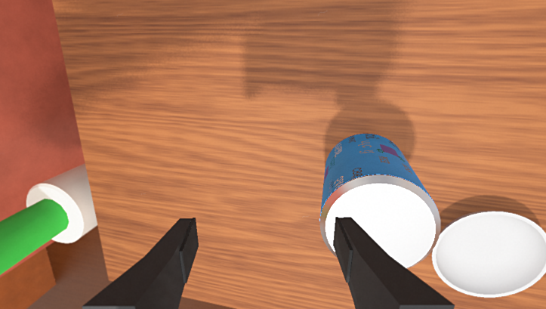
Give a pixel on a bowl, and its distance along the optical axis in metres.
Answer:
(492, 254), 0.291 metres

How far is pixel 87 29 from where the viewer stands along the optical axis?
0.30 meters

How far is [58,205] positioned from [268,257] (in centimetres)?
27.7

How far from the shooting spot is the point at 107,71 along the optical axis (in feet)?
1.03

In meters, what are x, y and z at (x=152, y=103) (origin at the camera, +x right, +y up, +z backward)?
(-0.132, 0.055, -0.317)

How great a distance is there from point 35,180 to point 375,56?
551mm

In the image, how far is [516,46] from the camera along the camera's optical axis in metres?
0.24

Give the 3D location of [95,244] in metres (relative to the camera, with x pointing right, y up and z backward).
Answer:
(-0.887, -0.450, -1.419)

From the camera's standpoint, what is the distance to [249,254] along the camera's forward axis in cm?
35.5

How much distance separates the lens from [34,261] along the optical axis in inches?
56.75

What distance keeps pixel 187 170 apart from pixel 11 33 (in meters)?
0.36

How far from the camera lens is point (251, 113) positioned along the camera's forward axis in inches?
11.75

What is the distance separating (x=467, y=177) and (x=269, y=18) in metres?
0.23

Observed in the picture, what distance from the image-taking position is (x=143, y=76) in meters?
0.31

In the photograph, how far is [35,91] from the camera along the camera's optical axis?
465mm

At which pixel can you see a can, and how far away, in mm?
[379,198], 184 mm

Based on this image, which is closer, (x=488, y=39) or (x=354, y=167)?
(x=354, y=167)
